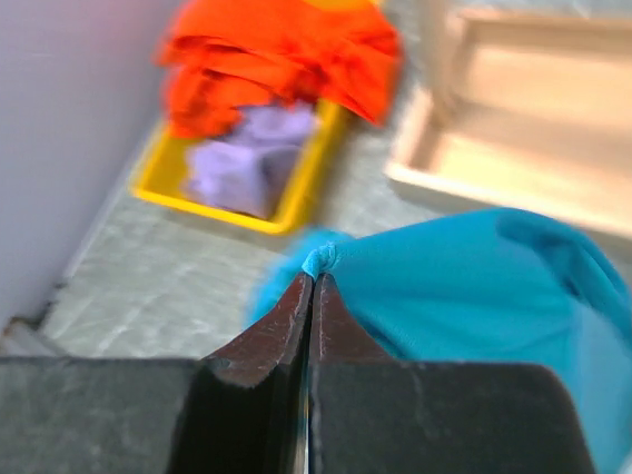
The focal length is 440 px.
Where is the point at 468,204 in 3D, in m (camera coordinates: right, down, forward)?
(0.157, -0.034, 0.444)

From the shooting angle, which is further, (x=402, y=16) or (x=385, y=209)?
(x=402, y=16)

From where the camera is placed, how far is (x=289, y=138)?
0.490 meters

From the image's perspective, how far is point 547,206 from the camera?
401 millimetres

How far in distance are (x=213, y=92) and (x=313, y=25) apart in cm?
16.0

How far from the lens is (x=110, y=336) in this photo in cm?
60.1

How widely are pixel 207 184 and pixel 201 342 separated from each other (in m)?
0.194

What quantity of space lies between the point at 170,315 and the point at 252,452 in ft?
1.825

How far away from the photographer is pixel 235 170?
1.604 ft

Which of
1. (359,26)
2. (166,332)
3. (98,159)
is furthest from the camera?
(98,159)

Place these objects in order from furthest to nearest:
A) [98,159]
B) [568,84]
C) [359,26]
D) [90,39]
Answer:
[98,159] → [90,39] → [359,26] → [568,84]

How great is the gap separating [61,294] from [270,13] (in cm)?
51.0

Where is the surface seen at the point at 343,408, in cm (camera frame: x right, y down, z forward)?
(0.2, 1.2, 3.2)

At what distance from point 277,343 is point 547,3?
622mm

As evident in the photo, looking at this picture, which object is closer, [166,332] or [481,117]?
[481,117]

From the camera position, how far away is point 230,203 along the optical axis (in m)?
0.529

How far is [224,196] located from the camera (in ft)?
1.717

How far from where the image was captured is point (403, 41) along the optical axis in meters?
0.589

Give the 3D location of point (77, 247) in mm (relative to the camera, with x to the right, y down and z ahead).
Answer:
(-384, 17, 713)

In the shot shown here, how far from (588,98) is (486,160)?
0.128 metres

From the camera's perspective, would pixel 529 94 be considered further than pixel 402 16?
No

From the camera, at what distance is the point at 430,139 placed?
0.509 metres

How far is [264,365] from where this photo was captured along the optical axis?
0.074 m
